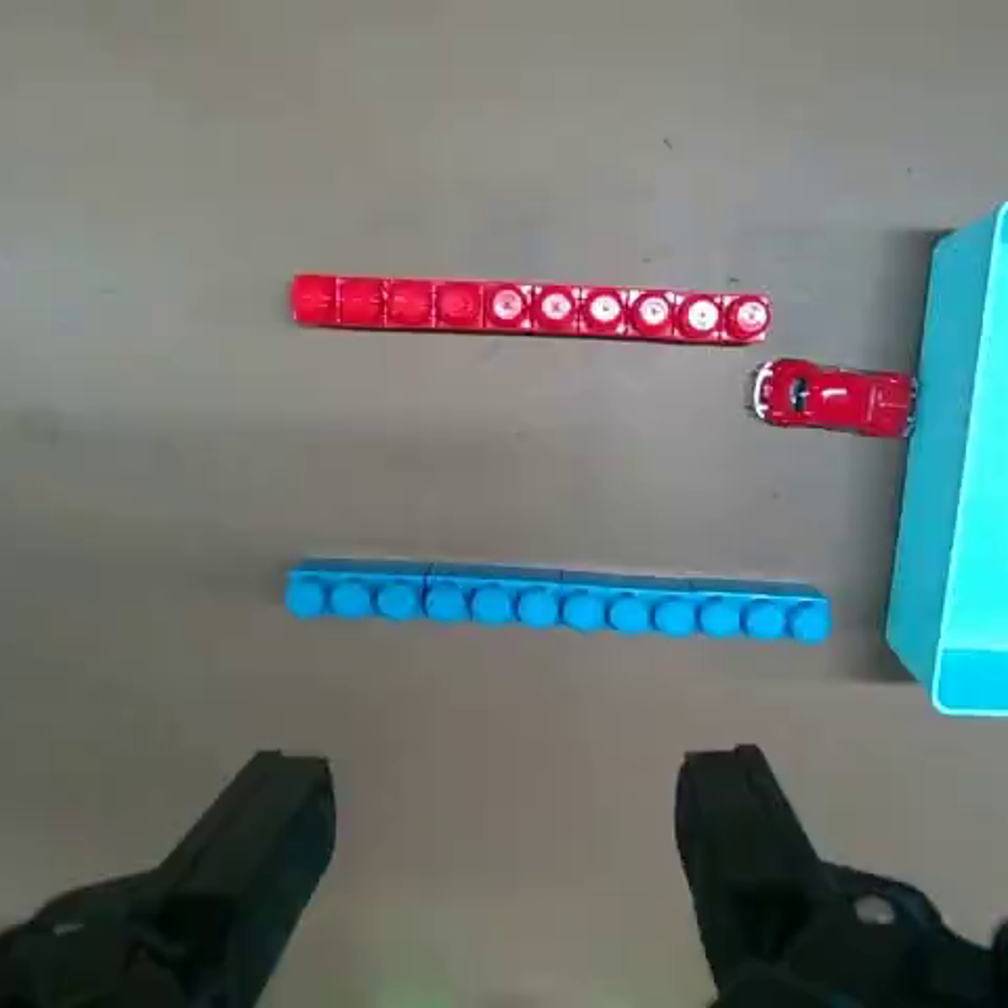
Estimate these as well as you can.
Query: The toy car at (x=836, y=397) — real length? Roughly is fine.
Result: around 11cm
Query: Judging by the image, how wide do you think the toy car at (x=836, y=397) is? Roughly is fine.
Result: Around 4cm across.
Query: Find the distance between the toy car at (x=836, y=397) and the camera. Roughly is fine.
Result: 56cm.
